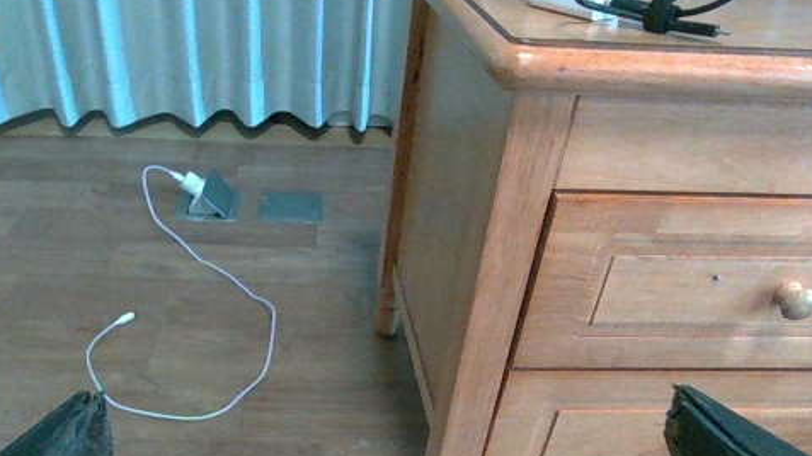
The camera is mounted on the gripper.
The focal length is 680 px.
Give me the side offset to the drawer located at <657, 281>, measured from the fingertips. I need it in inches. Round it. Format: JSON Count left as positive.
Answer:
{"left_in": -9}
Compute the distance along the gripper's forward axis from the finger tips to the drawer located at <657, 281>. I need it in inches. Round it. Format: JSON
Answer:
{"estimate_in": 13}
